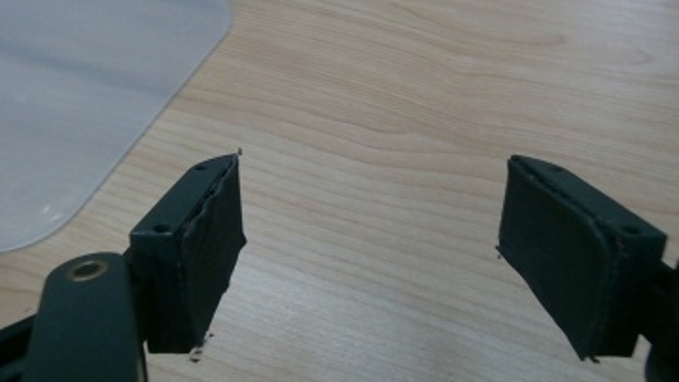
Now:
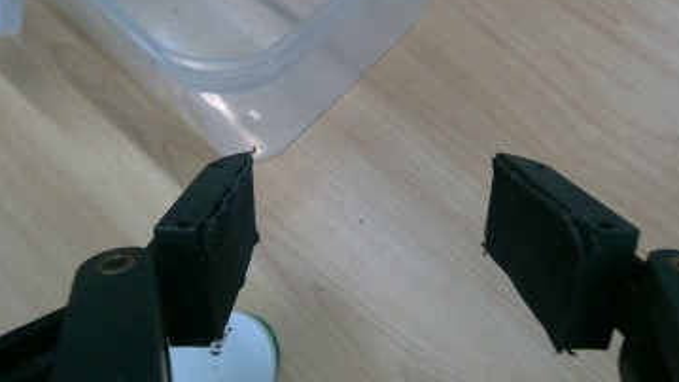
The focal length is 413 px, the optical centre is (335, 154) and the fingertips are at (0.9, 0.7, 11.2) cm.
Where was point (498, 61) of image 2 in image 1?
[334, 32]
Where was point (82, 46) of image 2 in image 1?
out of view
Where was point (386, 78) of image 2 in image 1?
[206, 90]
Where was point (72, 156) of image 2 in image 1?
out of view
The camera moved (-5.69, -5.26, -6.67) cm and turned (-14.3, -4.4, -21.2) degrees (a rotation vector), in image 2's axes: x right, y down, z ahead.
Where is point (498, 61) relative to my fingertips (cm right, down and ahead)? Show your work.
In image 1: (334, 32)
Lens distortion: small
Without the rotation = (334, 32) rotated by (14.3, 4.4, 21.2) degrees = (437, -75)
Parallax in y = -75 - 61 = -136 px
Pixels from centre = -75 - 154 = -229 px
Depth = (focal length * move down - pixels from centre * move ahead) / parallax = (413 * (-5.26) - (-229) * (-6.67)) / (-136) = (-2172.38 - 1527.43) / (-136) = -3699.81 / (-136) = 27.2 cm
Right of the camera = (x - centre x) * depth / focal length = (498 - 335) * 27.2 / 413 = 10.7 cm
Down from the camera = (y - centre y) * depth / focal length = (61 - 154) * 27.2 / 413 = -6.1 cm
From the fingertips = (right, down, depth) - fingertips = (10.7, -6.1, 27.2) - (0.9, 0.7, 11.2) = (9.8, -6.8, 16.0) cm
Is that point where the fingertips would close? no
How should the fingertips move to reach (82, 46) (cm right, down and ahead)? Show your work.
In image 1: out of view, so can't triangulate
Depth by eye ≈ 25.1 cm
Right of the camera ≈ -15.6 cm
Down from the camera ≈ -6.7 cm
From the fingertips = (right, down, depth) - fingertips = (-15.6, -6.7, 25.1) - (0.9, 0.7, 11.2) = (-16.5, -7.4, 13.9) cm
Is that point where the fingertips would close? no
